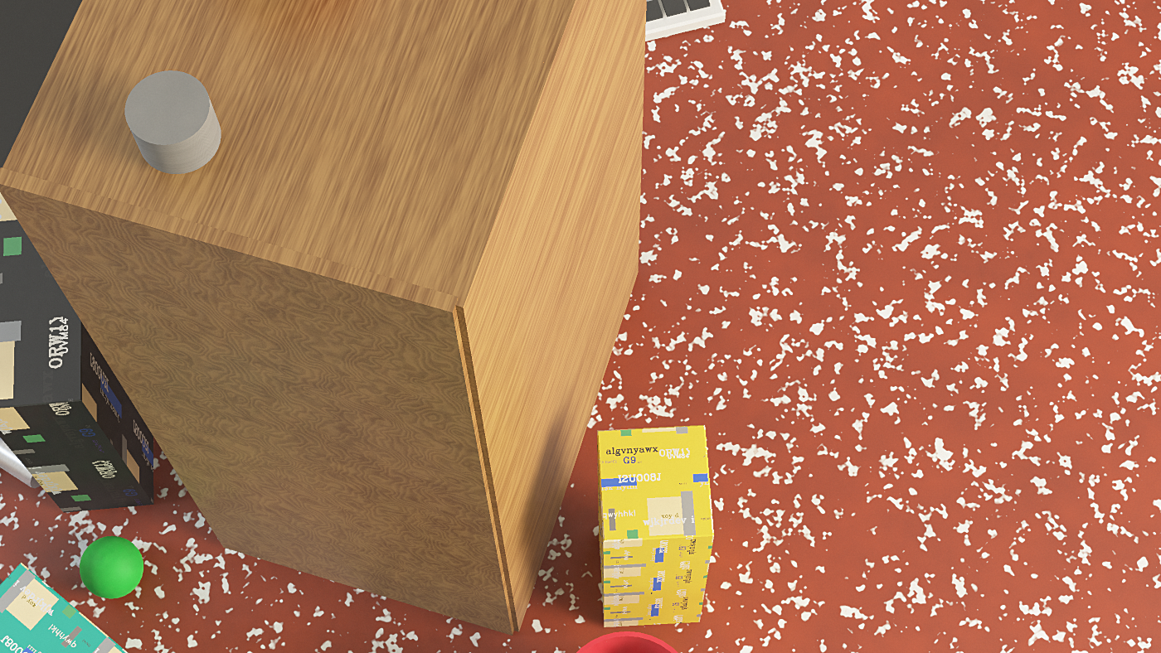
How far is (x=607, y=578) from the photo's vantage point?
1.241 metres

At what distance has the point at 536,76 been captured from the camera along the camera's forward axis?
2.899 ft

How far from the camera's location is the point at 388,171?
86.6 centimetres

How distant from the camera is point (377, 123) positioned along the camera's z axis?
0.875 m

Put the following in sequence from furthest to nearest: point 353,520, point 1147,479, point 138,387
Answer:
point 1147,479 > point 353,520 > point 138,387

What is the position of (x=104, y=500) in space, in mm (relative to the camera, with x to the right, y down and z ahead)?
(-331, 121, 1375)

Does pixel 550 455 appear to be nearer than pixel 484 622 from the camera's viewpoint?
Yes

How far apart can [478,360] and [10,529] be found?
608 millimetres

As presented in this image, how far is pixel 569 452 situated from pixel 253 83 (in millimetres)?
526

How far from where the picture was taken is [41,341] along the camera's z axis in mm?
1218

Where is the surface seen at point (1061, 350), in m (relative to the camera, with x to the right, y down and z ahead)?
(0.349, 0.017, 1.430)

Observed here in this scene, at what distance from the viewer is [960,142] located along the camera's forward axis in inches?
58.95

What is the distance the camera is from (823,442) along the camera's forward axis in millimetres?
1405

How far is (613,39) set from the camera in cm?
103.8

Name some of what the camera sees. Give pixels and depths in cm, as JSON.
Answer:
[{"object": "cylinder", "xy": [173, 122], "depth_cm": 84.6}]

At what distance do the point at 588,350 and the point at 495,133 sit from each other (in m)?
0.441

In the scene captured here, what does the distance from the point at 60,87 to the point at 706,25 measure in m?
0.742

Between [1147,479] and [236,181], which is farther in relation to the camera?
[1147,479]
